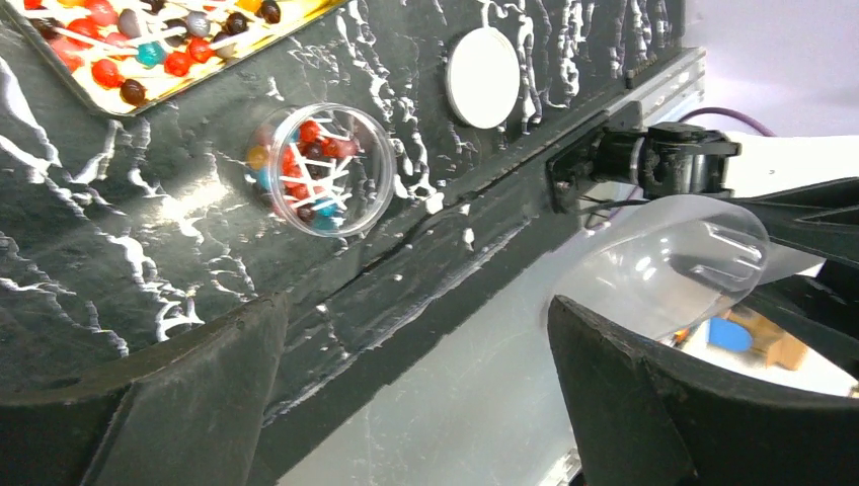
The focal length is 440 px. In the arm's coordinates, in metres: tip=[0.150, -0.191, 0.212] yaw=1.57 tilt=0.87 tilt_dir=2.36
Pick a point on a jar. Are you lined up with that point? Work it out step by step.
Jar: at (320, 159)
Where the gripper would land if it went straight down: (229, 205)
Offset right in the picture ~ 0.062 m
Offset up in the picture ~ 0.028 m
Picture right, in the arm's axes = (cos(yaw), sin(yaw)) = (cos(1.57), sin(1.57)) = (0.001, 1.000)
Picture up, in the arm's axes = (-sin(yaw), cos(yaw)) = (-1.000, 0.001)
Move = offset right * picture right + offset up * picture up = 0.062 * (0.001, 1.000) + 0.028 * (-1.000, 0.001) = (-0.028, 0.062) m
New position = tip + move = (0.150, -0.191) + (-0.028, 0.062) = (0.122, -0.129) m
Distance to move = sqrt((-0.028)**2 + 0.062**2) = 0.068 m
Lined up (within 0.02 m)? 0.068 >= 0.02, so no
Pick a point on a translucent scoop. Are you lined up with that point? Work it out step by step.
Translucent scoop: at (672, 265)
Where the gripper would land if it went straight down: (229, 205)
Offset right in the picture ~ 0.118 m
Offset up in the picture ~ -0.004 m
Picture right, in the arm's axes = (cos(yaw), sin(yaw)) = (cos(1.57), sin(1.57)) = (0.001, 1.000)
Picture up, in the arm's axes = (-sin(yaw), cos(yaw)) = (-1.000, 0.001)
Move = offset right * picture right + offset up * picture up = 0.118 * (0.001, 1.000) + (-0.004) * (-1.000, 0.001) = (0.004, 0.118) m
New position = tip + move = (0.150, -0.191) + (0.004, 0.118) = (0.154, -0.073) m
Distance to move = sqrt(0.004**2 + 0.118**2) = 0.118 m
Lined up (within 0.02 m)? 0.118 >= 0.02, so no
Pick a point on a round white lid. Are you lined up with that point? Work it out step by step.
Round white lid: at (484, 60)
Where the gripper would land if it went straight down: (229, 205)
Offset right in the picture ~ 0.233 m
Offset up in the picture ~ 0.106 m
Picture right, in the arm's axes = (cos(yaw), sin(yaw)) = (cos(1.57), sin(1.57)) = (0.001, 1.000)
Picture up, in the arm's axes = (-sin(yaw), cos(yaw)) = (-1.000, 0.001)
Move = offset right * picture right + offset up * picture up = 0.233 * (0.001, 1.000) + 0.106 * (-1.000, 0.001) = (-0.106, 0.233) m
New position = tip + move = (0.150, -0.191) + (-0.106, 0.233) = (0.044, 0.042) m
Distance to move = sqrt((-0.106)**2 + 0.233**2) = 0.256 m
Lined up (within 0.02 m)? 0.256 >= 0.02, so no
